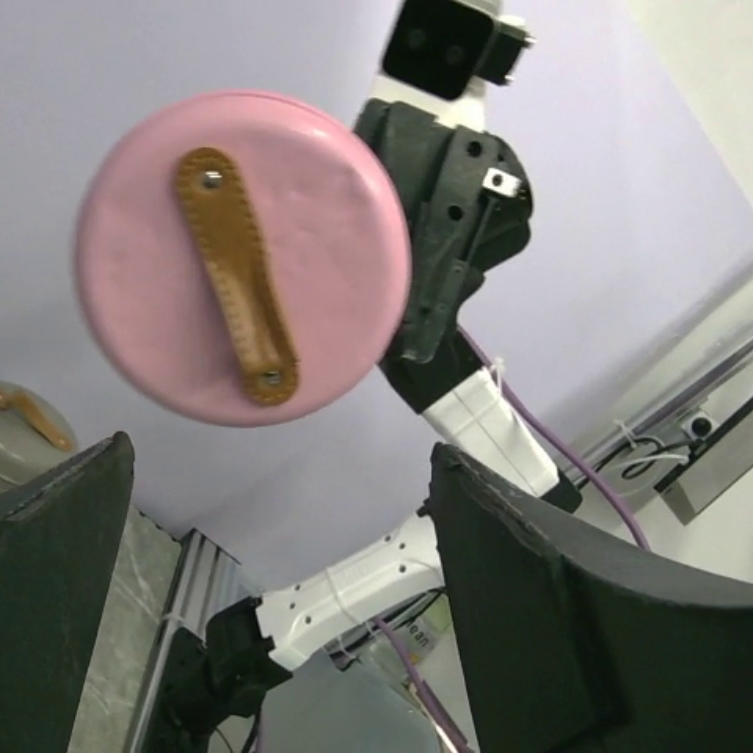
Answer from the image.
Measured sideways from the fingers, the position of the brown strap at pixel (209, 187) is 2.2 centimeters left.
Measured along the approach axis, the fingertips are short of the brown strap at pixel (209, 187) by 7.3 centimeters.
